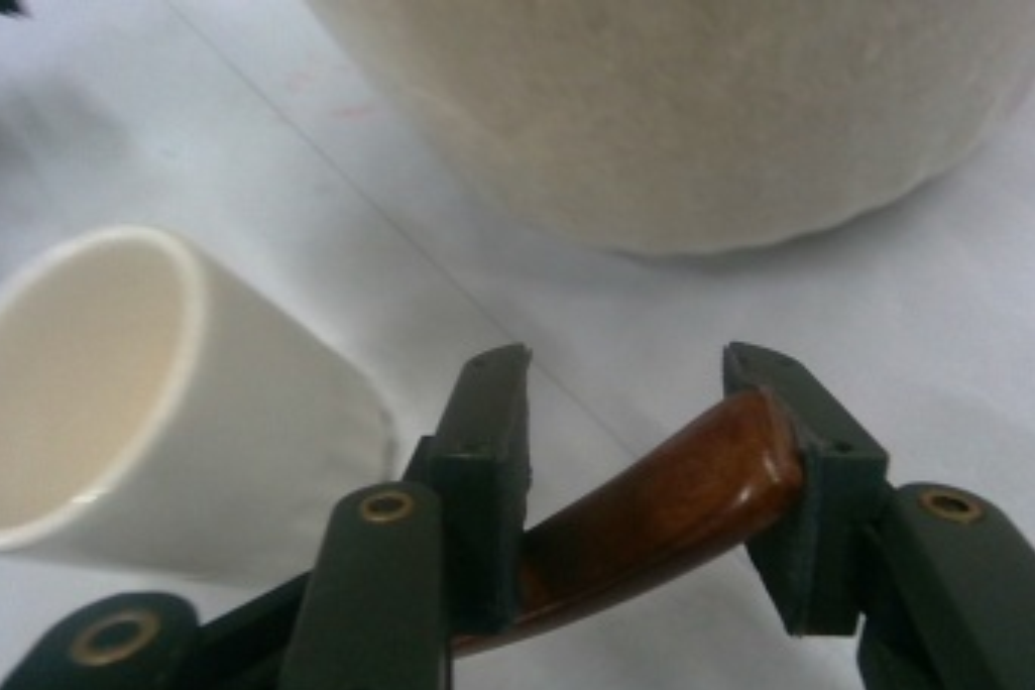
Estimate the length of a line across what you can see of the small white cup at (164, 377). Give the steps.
Physical span ≈ 6.1 cm
Edges: (141, 567), (181, 239)
Span in the image = √((181 - 141)² + (567 - 239)²) = 330 px
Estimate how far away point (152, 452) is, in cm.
10.6
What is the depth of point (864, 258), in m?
0.154
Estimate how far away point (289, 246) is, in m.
0.217
